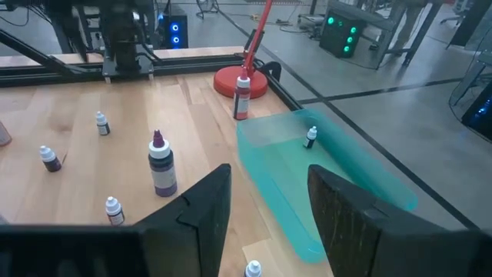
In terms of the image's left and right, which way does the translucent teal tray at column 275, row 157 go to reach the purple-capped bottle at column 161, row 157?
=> left
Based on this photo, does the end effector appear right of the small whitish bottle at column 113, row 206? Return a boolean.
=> true
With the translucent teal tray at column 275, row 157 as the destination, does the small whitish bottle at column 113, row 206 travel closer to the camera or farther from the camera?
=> farther
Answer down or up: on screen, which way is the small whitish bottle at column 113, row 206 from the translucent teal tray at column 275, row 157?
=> down
